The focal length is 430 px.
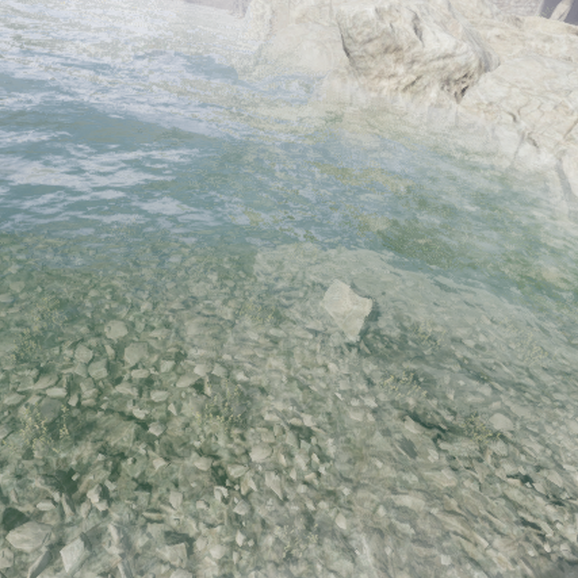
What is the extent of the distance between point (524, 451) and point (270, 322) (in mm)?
2762

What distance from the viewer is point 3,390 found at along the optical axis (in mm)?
3984

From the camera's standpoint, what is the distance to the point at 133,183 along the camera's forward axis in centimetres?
738

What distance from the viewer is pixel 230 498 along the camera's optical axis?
3572 mm

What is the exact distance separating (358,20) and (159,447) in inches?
395

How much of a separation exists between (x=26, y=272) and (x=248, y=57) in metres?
17.4

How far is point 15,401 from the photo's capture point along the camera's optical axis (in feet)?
12.9

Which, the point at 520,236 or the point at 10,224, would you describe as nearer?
the point at 10,224

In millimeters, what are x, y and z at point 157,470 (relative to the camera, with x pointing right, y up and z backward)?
(-1081, -1456, -3659)

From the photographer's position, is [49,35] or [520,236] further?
[49,35]

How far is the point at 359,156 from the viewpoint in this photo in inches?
399

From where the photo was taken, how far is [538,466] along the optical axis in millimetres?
4210

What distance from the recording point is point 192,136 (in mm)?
10007

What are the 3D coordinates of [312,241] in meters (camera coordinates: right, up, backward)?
(0.34, 0.76, -6.69)

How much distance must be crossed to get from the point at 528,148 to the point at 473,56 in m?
2.97

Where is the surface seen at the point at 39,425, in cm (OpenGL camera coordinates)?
(-216, -116, -379)

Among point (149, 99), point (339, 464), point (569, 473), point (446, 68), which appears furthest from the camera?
point (149, 99)

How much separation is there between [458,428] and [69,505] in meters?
3.44

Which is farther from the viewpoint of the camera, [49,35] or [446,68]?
[49,35]

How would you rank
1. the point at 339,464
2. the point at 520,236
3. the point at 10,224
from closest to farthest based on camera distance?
the point at 339,464, the point at 10,224, the point at 520,236

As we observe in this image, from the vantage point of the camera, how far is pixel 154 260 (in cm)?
560

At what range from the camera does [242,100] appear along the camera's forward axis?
13.1 m

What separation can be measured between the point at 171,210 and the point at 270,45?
11543 millimetres
